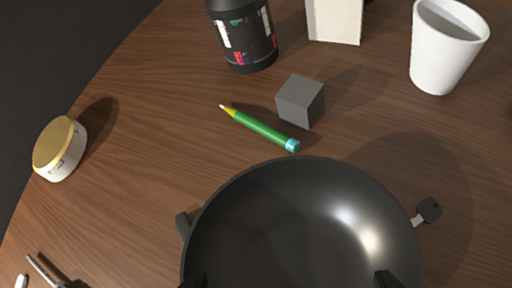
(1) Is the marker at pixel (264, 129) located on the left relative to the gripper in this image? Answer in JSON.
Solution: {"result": true}
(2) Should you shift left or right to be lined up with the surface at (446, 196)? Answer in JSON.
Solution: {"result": "right"}
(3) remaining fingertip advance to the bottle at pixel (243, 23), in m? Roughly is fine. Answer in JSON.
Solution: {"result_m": 0.18}
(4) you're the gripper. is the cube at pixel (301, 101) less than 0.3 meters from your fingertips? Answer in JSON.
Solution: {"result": true}
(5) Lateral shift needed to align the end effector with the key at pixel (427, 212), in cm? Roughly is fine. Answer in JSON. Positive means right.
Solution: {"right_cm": 11}
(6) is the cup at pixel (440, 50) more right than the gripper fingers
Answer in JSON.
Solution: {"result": true}
